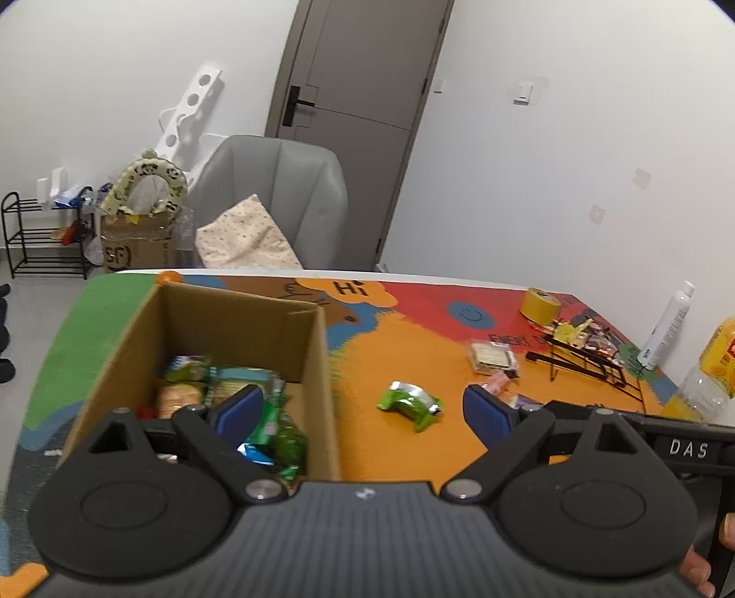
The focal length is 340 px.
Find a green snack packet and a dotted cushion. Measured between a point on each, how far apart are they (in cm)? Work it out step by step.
Green snack packet: pixel (409, 405), depth ~ 34.4 cm
Dotted cushion: pixel (246, 239), depth ~ 96.2 cm
Gap across the image ~ 49.8 cm
Depth gap = 96.2 - 34.4 = 61.8 cm
Total distance = sqrt(gap across the image**2 + depth gap**2) = sqrt(49.8**2 + 61.8**2) = 79.4 cm
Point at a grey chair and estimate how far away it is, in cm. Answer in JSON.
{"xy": [276, 193], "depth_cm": 103.4}
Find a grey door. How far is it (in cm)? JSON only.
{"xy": [363, 115], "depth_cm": 176.7}
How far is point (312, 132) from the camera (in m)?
1.733
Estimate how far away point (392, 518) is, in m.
0.052
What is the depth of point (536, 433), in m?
0.079
